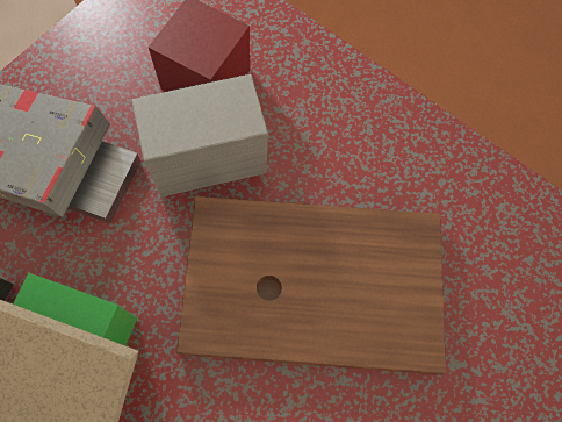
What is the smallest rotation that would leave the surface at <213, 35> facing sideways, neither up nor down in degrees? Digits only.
90
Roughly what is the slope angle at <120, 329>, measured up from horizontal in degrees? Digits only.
90
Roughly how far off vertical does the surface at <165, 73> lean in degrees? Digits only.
0
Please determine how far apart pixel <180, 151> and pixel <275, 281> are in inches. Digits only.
4
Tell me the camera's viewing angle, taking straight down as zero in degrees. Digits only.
20
